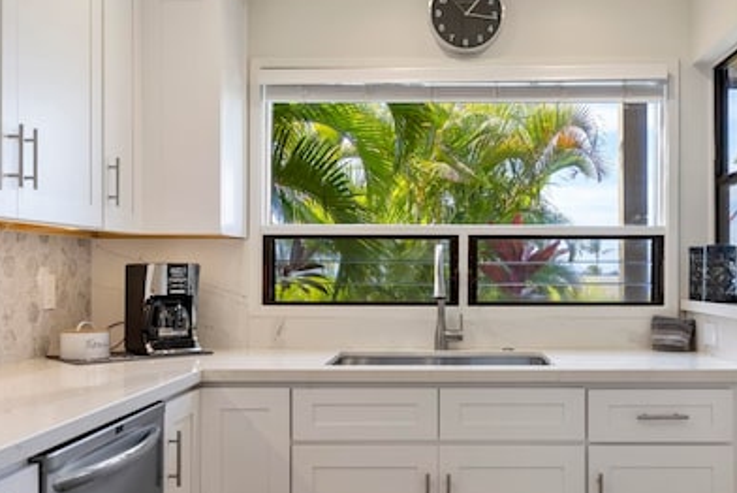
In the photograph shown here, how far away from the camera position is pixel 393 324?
287cm

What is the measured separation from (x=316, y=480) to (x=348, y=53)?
1668 mm

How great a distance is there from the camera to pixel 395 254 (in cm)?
295

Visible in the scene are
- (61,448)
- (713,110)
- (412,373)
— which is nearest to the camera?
(61,448)

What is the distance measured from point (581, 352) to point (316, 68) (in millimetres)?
1559

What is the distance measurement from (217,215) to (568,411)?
55.9 inches

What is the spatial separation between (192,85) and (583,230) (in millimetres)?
1617

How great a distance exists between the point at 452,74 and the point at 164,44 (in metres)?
1.09

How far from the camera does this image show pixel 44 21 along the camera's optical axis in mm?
2112

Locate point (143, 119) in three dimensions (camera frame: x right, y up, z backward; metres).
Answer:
(-0.81, 0.46, -2.67)

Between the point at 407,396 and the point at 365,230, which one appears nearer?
the point at 407,396

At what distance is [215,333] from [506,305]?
3.90 feet

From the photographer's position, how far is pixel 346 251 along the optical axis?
2.97 meters

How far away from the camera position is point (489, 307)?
9.31ft

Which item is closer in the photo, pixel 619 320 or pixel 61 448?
pixel 61 448

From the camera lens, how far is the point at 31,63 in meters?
2.04

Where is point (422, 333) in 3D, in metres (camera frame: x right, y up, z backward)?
(0.22, -0.36, -2.86)

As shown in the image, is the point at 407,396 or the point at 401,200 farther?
the point at 401,200

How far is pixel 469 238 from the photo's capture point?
289cm

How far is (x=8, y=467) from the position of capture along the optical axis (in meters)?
1.34

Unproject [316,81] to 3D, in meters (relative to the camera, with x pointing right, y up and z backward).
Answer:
(-0.20, 0.67, -2.90)

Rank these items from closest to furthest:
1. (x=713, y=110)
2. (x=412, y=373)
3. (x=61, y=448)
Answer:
(x=61, y=448)
(x=412, y=373)
(x=713, y=110)

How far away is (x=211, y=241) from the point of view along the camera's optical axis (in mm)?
2921
